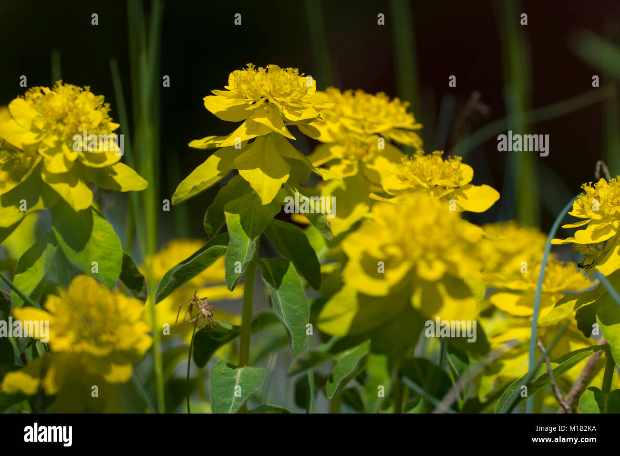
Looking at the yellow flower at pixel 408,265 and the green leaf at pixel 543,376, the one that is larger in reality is the yellow flower.
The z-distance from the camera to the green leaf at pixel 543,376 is 12.8 inches.
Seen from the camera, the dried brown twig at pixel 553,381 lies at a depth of 12.4 inches.
